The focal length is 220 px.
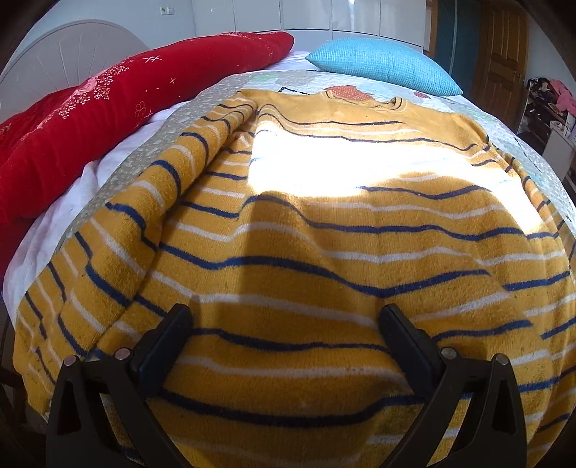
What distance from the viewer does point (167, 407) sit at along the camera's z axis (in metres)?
0.067

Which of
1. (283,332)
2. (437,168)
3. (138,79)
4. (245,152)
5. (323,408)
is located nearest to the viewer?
(323,408)

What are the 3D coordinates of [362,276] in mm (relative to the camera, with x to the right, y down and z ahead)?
(44, 20, 120)

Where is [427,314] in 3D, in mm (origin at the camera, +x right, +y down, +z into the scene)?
(75, 39, 95)

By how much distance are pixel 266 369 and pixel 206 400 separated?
31 millimetres

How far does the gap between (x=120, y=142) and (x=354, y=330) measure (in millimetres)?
461

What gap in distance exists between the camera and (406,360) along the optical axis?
71 mm

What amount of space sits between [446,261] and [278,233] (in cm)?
10.5

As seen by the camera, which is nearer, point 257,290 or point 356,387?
point 356,387

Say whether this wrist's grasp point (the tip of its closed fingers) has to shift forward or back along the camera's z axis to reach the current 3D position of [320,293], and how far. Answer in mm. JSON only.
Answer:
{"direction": "back", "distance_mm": 25}

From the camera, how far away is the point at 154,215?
0.440 ft

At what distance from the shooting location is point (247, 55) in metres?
0.524

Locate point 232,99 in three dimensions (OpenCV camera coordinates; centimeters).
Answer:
(-7.6, -20.0, 26.1)

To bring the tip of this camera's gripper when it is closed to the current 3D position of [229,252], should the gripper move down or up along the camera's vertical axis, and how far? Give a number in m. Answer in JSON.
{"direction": "up", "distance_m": 0.028}

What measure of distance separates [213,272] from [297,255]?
0.052m

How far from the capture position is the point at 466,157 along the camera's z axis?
18.9cm

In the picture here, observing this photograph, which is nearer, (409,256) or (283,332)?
(283,332)

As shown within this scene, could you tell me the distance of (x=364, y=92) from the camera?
364mm

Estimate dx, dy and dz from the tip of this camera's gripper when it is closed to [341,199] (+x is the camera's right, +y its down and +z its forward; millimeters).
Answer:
(41, -65, 27)

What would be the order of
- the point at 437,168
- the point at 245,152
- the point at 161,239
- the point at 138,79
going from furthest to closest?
1. the point at 138,79
2. the point at 245,152
3. the point at 437,168
4. the point at 161,239

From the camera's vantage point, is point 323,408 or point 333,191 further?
point 333,191

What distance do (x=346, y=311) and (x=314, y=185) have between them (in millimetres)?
105

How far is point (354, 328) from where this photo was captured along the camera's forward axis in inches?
3.77

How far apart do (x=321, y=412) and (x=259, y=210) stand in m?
0.114

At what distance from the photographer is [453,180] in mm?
155

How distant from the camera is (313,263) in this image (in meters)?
0.114

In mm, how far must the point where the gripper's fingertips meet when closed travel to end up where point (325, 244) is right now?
41
